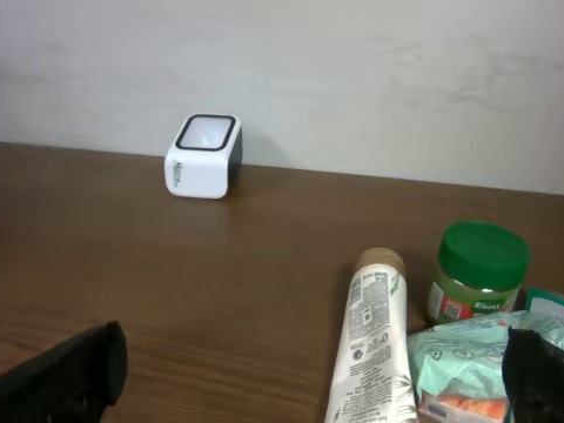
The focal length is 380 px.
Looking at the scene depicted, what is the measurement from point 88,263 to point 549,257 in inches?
20.15

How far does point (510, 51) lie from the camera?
19.40 inches

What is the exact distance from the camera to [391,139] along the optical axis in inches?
23.09

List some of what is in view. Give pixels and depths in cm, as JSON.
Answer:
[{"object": "green-lidded jar", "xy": [477, 274], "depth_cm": 27.7}, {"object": "pale green pouch", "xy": [468, 360], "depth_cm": 22.4}, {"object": "small white box", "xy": [203, 158], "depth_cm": 52.5}, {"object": "white tube", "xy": [370, 341], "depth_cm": 26.8}]

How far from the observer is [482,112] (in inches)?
21.11

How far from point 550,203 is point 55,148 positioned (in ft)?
2.76

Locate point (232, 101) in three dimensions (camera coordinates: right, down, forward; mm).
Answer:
(-79, -177, 619)

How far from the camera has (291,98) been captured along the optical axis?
59.4 centimetres

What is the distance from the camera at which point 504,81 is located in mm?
512

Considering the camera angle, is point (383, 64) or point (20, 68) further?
point (20, 68)

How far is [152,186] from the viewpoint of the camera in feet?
1.91

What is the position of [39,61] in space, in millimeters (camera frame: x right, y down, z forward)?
(-410, -254, 666)

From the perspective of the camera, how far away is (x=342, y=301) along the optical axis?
1.181 ft

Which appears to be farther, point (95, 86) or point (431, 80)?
point (95, 86)

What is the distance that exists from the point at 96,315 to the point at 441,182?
508 mm

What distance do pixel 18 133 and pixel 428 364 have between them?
2.683ft

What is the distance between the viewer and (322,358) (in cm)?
30.2

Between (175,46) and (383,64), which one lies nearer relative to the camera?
(383,64)
